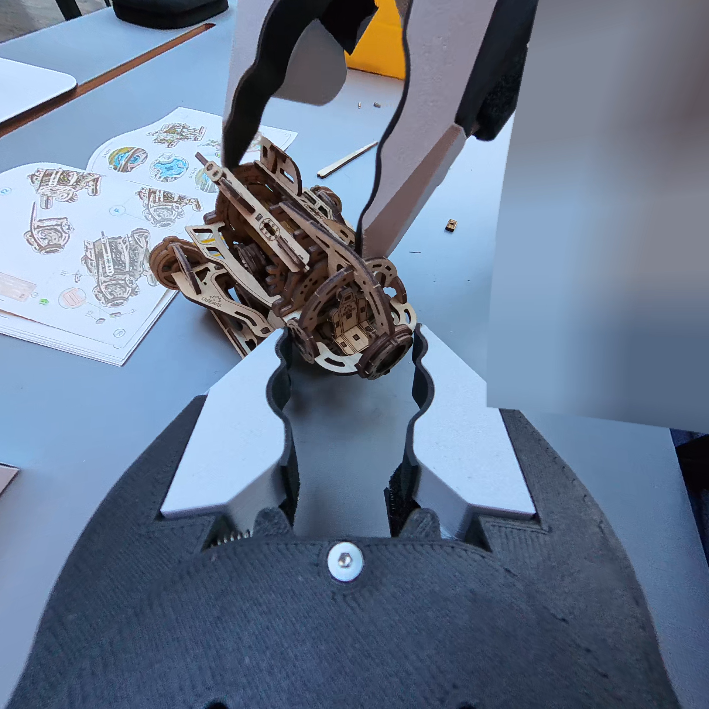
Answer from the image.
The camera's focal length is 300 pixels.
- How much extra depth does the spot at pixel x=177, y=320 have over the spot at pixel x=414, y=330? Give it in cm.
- Roughly 6.8 cm.
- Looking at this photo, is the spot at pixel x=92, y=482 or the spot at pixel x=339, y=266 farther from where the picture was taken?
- The spot at pixel x=92, y=482 is further away.
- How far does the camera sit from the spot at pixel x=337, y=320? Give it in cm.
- About 13.3 cm.
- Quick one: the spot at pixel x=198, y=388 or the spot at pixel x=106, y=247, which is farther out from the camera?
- I'd go with the spot at pixel x=106, y=247.
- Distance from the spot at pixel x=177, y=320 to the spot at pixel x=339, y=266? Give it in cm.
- Roughly 13.3 cm.
